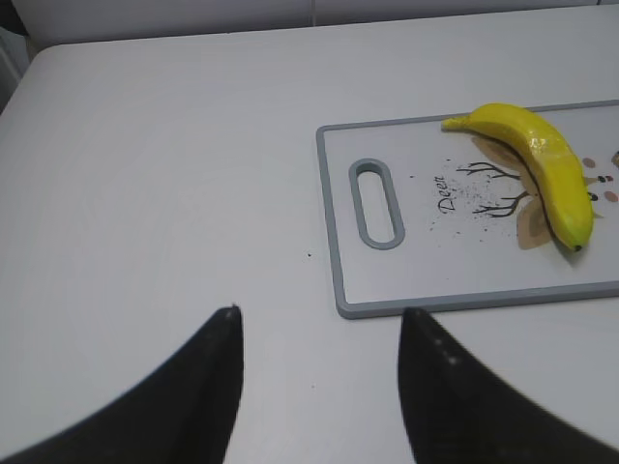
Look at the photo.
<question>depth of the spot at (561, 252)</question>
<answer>About 395 mm.</answer>
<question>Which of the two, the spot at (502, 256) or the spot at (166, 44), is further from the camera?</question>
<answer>The spot at (166, 44).</answer>
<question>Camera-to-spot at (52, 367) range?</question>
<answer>About 358 mm.</answer>
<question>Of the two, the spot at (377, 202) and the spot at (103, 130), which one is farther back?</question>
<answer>The spot at (103, 130).</answer>
